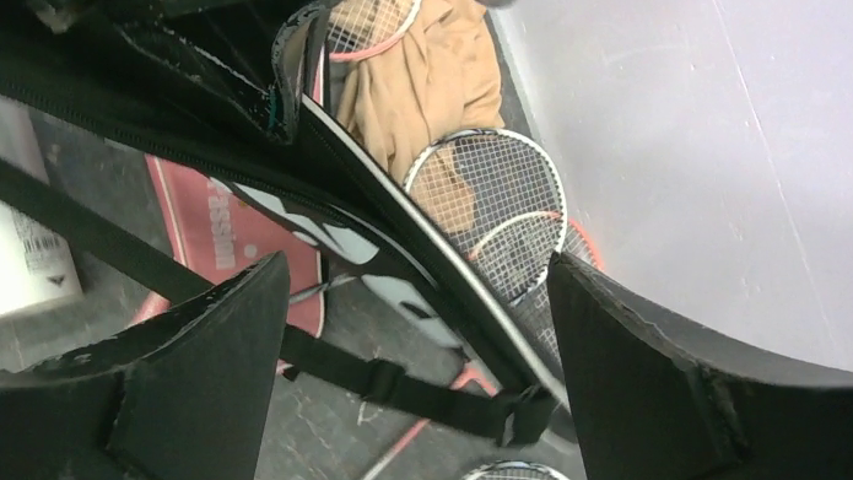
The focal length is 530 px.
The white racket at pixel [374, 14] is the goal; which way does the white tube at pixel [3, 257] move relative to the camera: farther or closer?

farther

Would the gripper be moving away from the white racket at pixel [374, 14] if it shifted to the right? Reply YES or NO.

YES

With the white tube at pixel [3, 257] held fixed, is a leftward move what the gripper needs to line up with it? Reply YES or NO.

YES

